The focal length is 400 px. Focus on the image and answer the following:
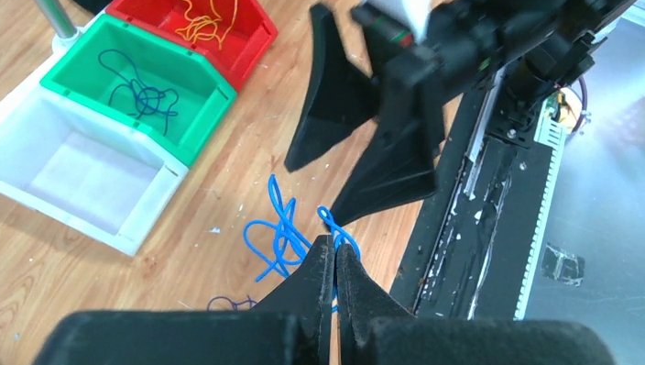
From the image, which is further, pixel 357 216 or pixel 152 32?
pixel 152 32

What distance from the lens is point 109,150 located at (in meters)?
0.514

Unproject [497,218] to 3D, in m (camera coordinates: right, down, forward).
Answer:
(0.236, 0.049, 0.523)

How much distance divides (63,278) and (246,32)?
40.1cm

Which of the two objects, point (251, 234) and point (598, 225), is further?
point (598, 225)

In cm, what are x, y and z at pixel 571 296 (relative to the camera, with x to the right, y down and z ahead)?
(32.1, 14.7, 48.9)

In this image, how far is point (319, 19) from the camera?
0.252 metres

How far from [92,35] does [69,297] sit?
309 mm

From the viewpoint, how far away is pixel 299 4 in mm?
642

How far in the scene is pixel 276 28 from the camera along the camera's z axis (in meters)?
0.575

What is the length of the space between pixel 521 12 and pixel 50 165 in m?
0.534

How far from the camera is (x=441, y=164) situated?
1.827ft

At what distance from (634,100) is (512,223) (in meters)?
0.333

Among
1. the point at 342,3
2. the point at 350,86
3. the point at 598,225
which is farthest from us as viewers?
the point at 342,3

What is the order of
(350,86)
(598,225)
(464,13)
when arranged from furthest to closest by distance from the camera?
(598,225) → (350,86) → (464,13)

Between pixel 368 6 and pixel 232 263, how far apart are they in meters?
0.340

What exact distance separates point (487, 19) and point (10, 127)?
0.480 metres

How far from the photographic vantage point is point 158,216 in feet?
1.524

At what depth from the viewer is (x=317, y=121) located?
0.966ft

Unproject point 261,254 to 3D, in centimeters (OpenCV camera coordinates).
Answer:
(-7.4, 8.8, 48.0)

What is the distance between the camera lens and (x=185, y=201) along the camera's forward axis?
50.0 centimetres

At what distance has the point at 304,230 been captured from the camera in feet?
1.637

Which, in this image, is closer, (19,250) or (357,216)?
(357,216)
